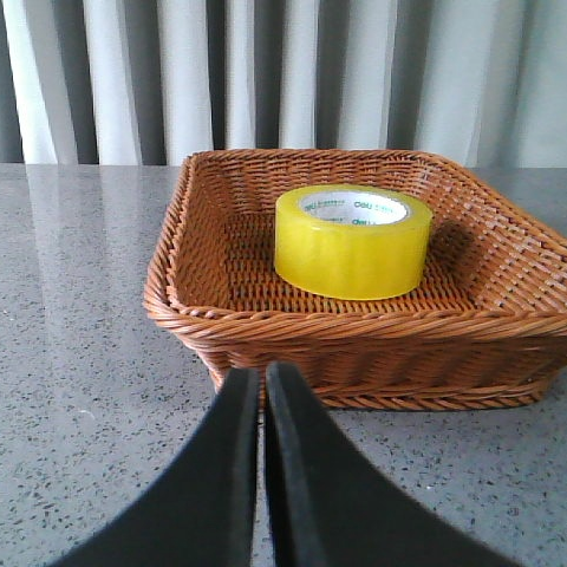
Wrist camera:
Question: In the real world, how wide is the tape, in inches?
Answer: Around 4.2 inches across.

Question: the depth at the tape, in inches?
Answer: Around 14.7 inches.

